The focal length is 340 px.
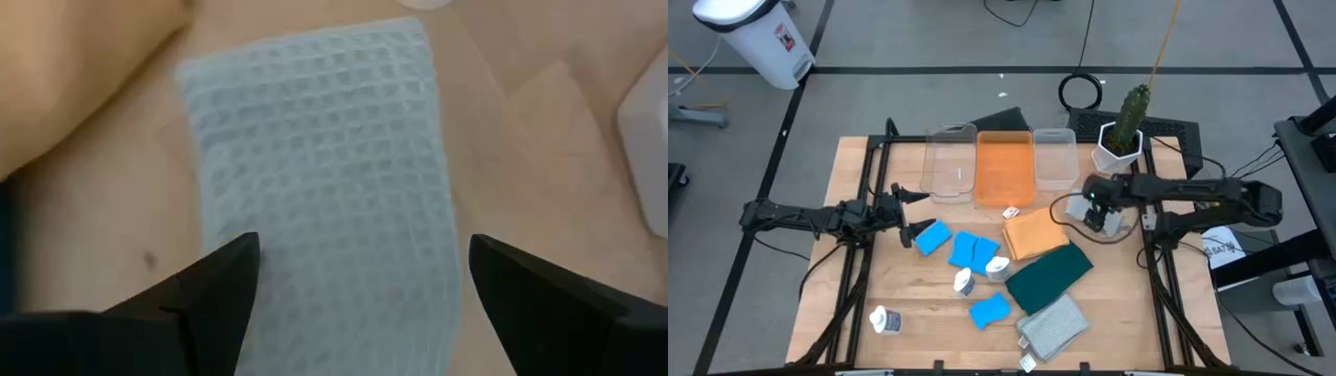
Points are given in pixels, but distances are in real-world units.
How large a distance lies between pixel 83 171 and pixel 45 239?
1.27 inches

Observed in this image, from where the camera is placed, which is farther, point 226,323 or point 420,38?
point 420,38

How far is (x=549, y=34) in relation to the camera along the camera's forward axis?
6.40 inches

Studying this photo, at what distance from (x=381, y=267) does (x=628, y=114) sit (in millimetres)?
138

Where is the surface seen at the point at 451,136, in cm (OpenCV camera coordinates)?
(5.4, -2.5, 15.9)

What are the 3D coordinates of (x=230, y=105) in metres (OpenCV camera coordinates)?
(-0.041, -0.033, 0.133)

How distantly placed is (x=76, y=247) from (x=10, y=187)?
0.113 feet

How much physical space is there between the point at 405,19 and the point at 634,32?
11.9cm

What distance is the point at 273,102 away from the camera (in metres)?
0.134

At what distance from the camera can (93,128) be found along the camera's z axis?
139 mm

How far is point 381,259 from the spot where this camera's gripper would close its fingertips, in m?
0.037

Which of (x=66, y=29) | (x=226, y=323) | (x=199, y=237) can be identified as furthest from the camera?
(x=199, y=237)

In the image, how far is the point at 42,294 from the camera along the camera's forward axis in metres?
0.139

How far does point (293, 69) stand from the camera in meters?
0.134

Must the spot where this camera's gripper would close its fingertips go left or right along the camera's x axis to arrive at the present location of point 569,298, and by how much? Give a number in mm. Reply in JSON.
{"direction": "right", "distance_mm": 36}

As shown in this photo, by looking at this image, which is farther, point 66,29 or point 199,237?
point 199,237

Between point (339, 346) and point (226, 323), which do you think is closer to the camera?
point (226, 323)

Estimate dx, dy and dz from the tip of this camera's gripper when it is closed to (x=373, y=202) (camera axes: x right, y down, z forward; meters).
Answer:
(0.005, -0.013, 0.032)

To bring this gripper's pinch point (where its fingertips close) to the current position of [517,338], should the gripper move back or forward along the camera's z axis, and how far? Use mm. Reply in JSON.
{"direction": "back", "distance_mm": 26}

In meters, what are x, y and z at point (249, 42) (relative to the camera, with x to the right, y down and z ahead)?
(-0.037, -0.063, 0.144)

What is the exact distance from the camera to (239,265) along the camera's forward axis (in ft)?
0.280

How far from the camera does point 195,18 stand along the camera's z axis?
5.60 inches

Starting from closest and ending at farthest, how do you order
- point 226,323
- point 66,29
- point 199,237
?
point 226,323 → point 66,29 → point 199,237

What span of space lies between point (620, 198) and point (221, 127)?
0.198m

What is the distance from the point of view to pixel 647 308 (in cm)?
6.2

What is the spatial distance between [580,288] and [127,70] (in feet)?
0.536

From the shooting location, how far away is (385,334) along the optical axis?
0.144 m
